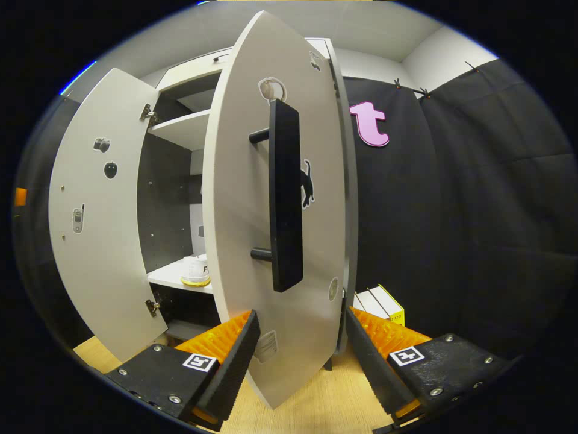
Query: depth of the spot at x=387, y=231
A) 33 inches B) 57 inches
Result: A)
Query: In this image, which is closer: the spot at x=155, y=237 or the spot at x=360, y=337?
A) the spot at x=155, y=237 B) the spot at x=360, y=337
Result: B)
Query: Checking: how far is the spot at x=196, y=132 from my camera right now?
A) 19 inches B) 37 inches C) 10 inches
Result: A)
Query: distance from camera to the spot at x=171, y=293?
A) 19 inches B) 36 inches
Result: A)
